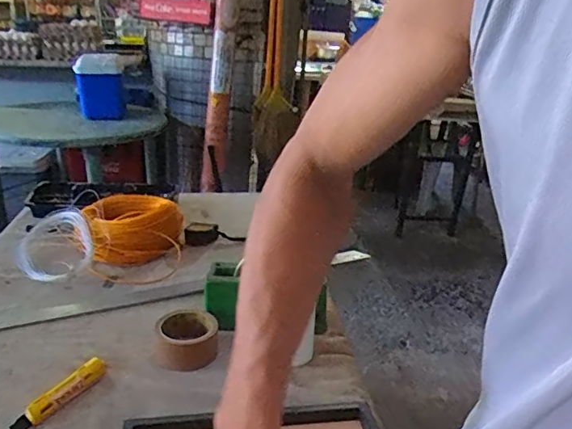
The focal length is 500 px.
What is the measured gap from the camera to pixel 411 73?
296 millimetres

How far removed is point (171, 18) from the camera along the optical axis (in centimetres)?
256.2

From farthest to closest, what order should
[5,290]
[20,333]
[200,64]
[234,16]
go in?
[200,64] → [234,16] → [5,290] → [20,333]

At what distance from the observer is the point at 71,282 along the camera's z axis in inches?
37.61

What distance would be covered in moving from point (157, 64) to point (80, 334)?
225.6cm

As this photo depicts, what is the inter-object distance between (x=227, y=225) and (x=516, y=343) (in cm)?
107.7

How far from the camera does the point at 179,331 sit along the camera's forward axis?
74.7cm

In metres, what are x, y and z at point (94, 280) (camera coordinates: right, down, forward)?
(-0.377, 0.132, 0.971)

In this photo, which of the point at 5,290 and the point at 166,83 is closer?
the point at 5,290

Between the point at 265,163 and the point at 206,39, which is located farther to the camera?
the point at 265,163

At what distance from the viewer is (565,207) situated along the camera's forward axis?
0.648 ft

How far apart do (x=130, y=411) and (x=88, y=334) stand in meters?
0.207

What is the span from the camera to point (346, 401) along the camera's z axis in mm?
671

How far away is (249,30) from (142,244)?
5.523ft

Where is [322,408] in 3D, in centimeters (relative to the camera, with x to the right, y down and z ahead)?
(4.7, 25.2, 63.1)

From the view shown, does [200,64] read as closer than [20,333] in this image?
No

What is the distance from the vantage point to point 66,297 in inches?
35.90

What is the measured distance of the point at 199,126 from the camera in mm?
2812

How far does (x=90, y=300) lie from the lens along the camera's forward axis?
2.956 feet

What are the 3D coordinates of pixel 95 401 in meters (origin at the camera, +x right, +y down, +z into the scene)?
(-0.261, 0.256, 0.661)

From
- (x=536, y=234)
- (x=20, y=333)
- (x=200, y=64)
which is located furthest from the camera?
(x=200, y=64)

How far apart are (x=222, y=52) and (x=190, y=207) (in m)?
1.217

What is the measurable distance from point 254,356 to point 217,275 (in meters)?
0.483
